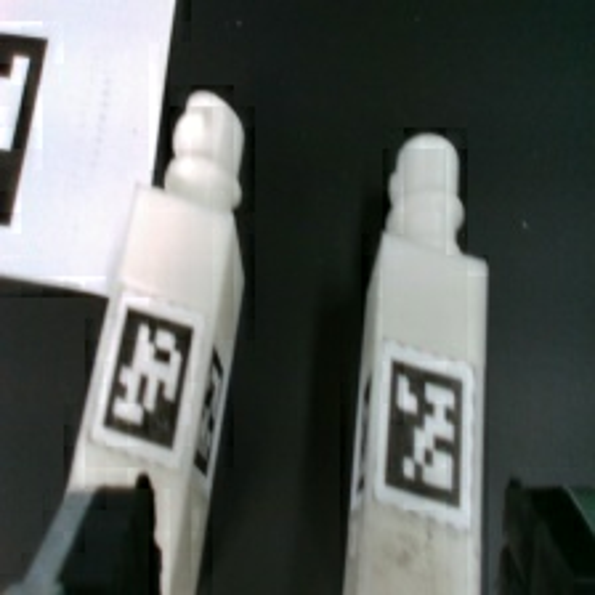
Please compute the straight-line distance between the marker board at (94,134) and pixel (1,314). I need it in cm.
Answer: around 4.8 cm
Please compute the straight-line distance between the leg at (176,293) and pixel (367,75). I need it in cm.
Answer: around 9.3 cm
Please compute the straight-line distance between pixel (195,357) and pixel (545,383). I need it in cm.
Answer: around 11.7 cm
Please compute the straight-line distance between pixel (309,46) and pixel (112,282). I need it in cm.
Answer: around 9.1 cm
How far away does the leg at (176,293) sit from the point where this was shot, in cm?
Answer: around 11.7 cm
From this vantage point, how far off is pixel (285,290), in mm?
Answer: around 149 mm
